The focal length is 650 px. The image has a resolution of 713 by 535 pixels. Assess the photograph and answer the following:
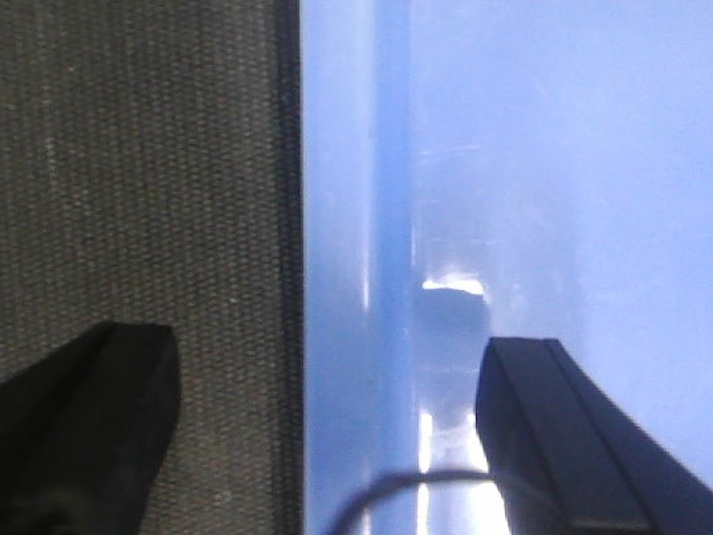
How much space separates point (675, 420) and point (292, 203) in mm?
110

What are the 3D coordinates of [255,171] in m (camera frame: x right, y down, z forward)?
(-0.028, -0.027, 0.180)

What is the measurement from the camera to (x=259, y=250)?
0.594 feet

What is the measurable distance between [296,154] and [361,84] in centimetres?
3.8

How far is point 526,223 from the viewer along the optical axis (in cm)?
17.4

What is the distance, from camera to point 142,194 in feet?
0.59

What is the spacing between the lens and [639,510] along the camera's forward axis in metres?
0.07

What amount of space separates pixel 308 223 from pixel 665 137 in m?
0.09

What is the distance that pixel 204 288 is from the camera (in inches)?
7.13

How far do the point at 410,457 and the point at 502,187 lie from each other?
0.08m

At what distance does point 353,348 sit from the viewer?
155 millimetres

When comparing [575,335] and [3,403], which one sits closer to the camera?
[3,403]

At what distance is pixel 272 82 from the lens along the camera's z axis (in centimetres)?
17.8

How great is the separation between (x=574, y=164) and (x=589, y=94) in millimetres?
18

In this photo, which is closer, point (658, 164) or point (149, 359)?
point (149, 359)

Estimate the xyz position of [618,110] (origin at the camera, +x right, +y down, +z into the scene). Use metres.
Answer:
(0.066, -0.040, 0.168)

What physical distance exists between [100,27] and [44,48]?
0.056 feet

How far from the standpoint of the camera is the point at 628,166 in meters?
0.17

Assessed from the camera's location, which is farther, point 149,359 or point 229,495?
point 229,495

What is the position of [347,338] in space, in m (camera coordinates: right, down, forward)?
(-0.002, 0.017, 0.155)

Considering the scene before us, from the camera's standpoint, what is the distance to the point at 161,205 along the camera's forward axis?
0.590 ft
